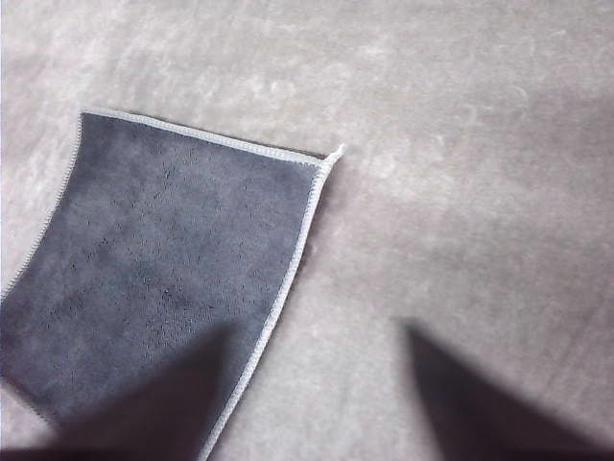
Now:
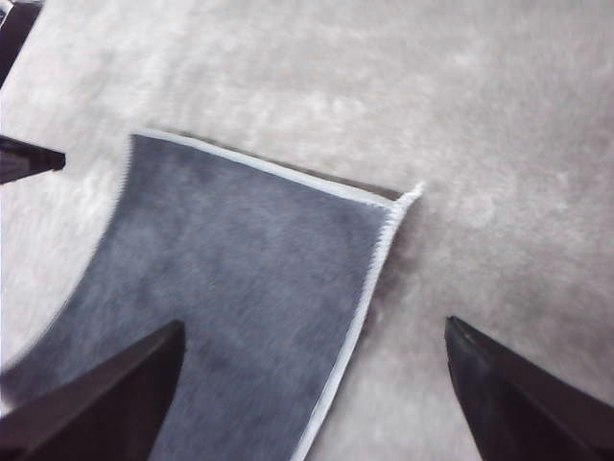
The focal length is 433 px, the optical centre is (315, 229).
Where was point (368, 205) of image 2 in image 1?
[303, 163]
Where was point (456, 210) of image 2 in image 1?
[368, 166]
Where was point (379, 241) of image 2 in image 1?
[312, 190]
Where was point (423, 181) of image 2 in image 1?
[344, 144]
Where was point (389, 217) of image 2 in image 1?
[320, 172]
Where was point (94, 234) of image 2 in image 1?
[45, 209]
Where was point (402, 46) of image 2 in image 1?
[325, 39]
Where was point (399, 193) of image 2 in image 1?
[326, 154]
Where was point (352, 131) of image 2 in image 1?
[287, 107]
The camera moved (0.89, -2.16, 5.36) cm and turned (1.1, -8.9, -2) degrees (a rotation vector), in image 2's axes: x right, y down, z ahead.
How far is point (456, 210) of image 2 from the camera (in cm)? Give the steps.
Same point in image 1: (368, 166)
Lens distortion: small
With the camera's turn undone = (368, 166) rotated by (-1.1, 8.9, 2) degrees = (440, 176)
Parallax in y = 176 − 210 = -34 px
Pixels from centre = 176 − 229 = -53 px
Depth = (focal length × move down − pixels from centre × move ahead) / parallax = (433 × (-2.16) − (-53) × 5.36) / (-34) = (-935.28 − (-284.08)) / (-34) = -651.2 / (-34) = 19.2 cm
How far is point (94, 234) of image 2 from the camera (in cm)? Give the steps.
Same point in image 1: (45, 209)
Lens distortion: small
With the camera's turn undone = (45, 209) rotated by (-1.1, 8.9, 2) degrees = (132, 211)
Parallax in x = 132 − 94 = 38 px
Pixels from centre = 132 − 315 = -183 px
Depth = (focal length × move right − pixels from centre × move ahead) / parallax = (433 × 0.89 − (-183) × 5.36) / 38 = (385.37 − (-980.88)) / 38 = 1366.25 / 38 = 36.0 cm
